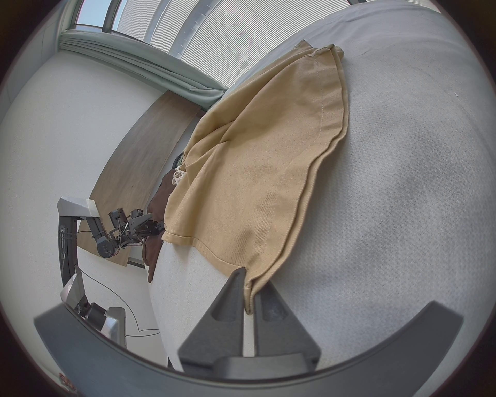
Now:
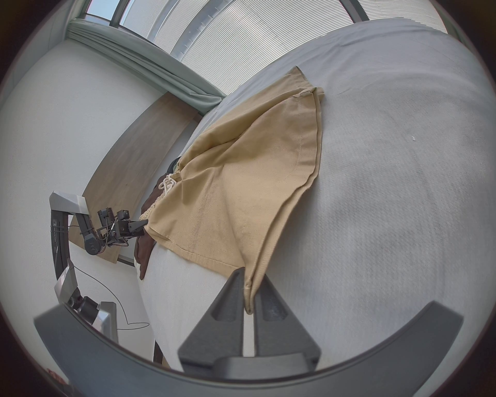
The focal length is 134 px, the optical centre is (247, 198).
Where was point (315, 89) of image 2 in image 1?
[333, 46]
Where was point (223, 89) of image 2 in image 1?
[225, 83]
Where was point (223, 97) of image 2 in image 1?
[226, 90]
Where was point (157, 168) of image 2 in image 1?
[163, 167]
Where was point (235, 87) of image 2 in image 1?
[238, 78]
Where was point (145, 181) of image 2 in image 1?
[152, 181]
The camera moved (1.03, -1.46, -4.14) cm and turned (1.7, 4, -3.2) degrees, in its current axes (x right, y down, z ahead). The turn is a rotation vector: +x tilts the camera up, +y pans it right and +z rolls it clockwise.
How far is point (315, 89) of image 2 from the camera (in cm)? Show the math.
Match in image 1: (333, 46)
Lens distortion: too large to triangulate
Estimated depth ≈ 12.4 cm
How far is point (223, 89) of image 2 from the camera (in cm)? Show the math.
Match in image 1: (225, 83)
Lens distortion: too large to triangulate
Estimated depth ≈ 101.8 cm
